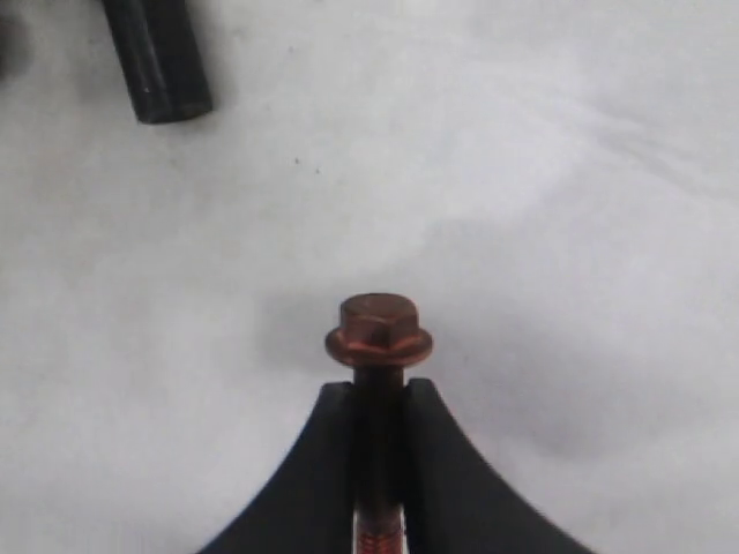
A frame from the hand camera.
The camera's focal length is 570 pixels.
Pixel (393,115) appears at a camera distance of 5.8 inches.
The bolt near (378,330) appears at a camera distance of 3.8 inches.
Pixel (150,398) appears at a camera distance of 6.3 inches.
